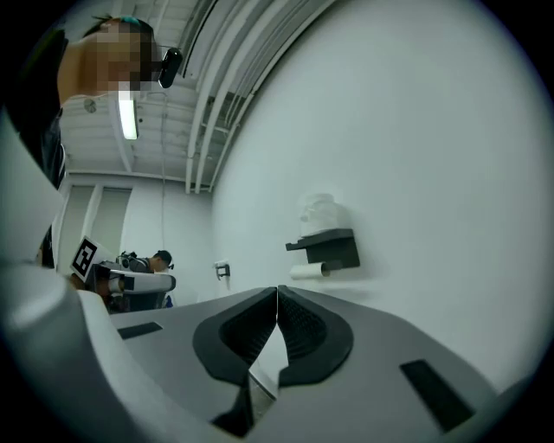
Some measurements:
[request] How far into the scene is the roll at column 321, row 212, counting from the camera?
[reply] It's about 298 millimeters away.
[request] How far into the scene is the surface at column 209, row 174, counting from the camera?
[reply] It's about 2313 millimeters away.
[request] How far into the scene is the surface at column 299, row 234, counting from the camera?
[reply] It's about 481 millimeters away.
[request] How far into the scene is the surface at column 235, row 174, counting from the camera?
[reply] It's about 1242 millimeters away.
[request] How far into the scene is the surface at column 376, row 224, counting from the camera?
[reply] It's about 269 millimeters away.
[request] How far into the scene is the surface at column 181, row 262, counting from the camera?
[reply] It's about 1744 millimeters away.
